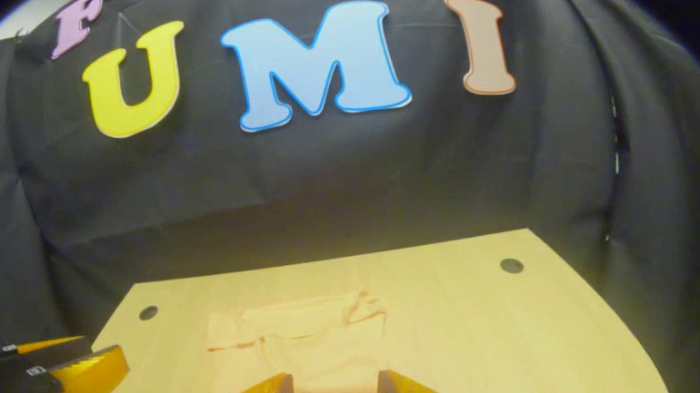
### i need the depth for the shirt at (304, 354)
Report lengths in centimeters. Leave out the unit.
39.2

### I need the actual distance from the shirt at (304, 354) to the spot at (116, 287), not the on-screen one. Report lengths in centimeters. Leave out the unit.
77.4

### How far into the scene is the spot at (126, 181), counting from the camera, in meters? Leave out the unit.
0.598

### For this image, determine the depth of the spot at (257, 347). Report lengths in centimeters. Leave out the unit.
41.8

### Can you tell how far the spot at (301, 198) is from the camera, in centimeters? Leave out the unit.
64.3

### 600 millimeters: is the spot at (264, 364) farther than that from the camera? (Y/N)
N

